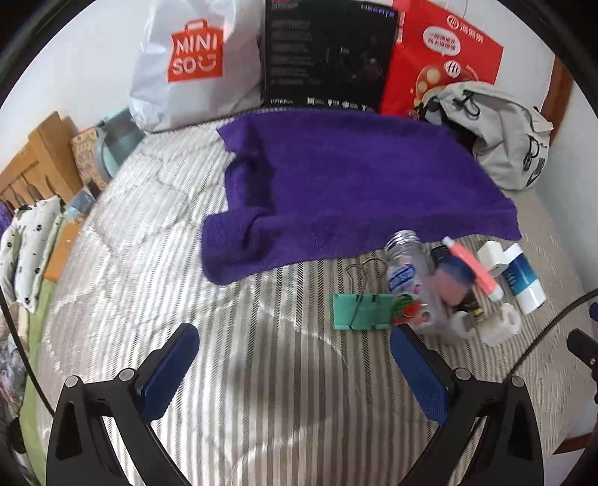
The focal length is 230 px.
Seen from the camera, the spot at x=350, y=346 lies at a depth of 14.8 centimeters.
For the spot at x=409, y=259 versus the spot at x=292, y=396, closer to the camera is the spot at x=292, y=396.
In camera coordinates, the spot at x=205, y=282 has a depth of 17.2 centimeters.
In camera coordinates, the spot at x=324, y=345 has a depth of 14.9 centimeters.
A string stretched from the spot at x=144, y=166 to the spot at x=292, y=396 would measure 34.1 centimeters.
